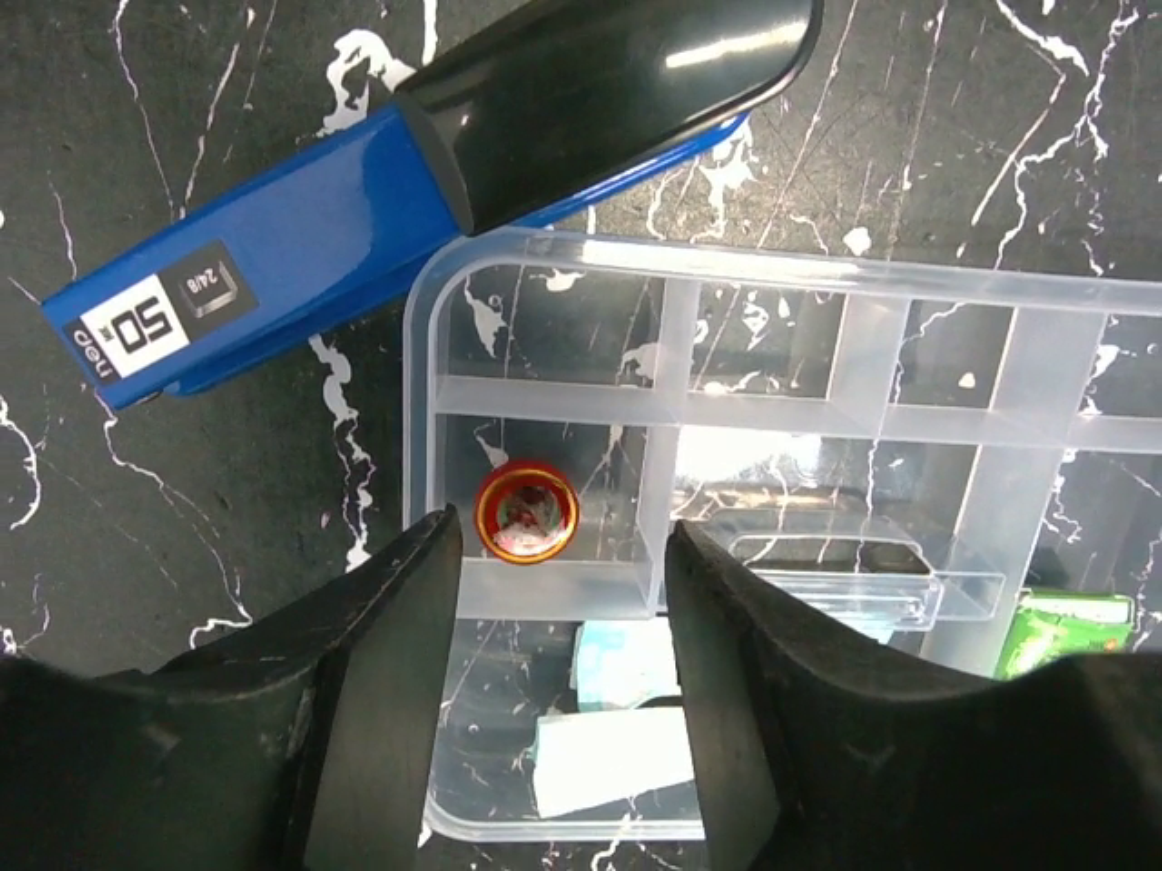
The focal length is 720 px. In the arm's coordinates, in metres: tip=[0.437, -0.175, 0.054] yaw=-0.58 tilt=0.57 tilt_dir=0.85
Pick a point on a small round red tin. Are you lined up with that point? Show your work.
Small round red tin: pixel (525, 510)
Where the gripper would land: (552, 491)
Offset right in the image ~ -0.006 m
Offset up in the image ~ -0.005 m
Image right, in the arm's axes = (cos(yaw), sin(yaw)) = (cos(-0.58), sin(-0.58)) = (0.836, -0.548)
Image up, in the arm's axes = (-sin(yaw), cos(yaw)) = (0.548, 0.836)
Move = offset right * image right + offset up * image up = -0.006 * (0.836, -0.548) + (-0.005) * (0.548, 0.836) = (-0.008, -0.001) m
New position = tip + move = (0.437, -0.175) + (-0.008, -0.001) = (0.429, -0.176) m
Length of the move = sqrt((-0.008)**2 + (-0.001)**2) = 0.008 m
Lined up (within 0.02 m)? 0.008 < 0.02, so yes
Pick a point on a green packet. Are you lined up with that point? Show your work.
Green packet: pixel (1072, 637)
Where the gripper would land: (552, 491)
Offset right in the image ~ 0.138 m
Offset up in the image ~ -0.042 m
Image right, in the arm's axes = (cos(yaw), sin(yaw)) = (cos(-0.58), sin(-0.58)) = (0.836, -0.548)
Image up, in the arm's axes = (-sin(yaw), cos(yaw)) = (0.548, 0.836)
Move = offset right * image right + offset up * image up = 0.138 * (0.836, -0.548) + (-0.042) * (0.548, 0.836) = (0.092, -0.111) m
New position = tip + move = (0.437, -0.175) + (0.092, -0.111) = (0.529, -0.286) m
Length of the move = sqrt(0.092**2 + (-0.111)**2) = 0.144 m
Lined up (within 0.02 m)? 0.144 >= 0.02, so no
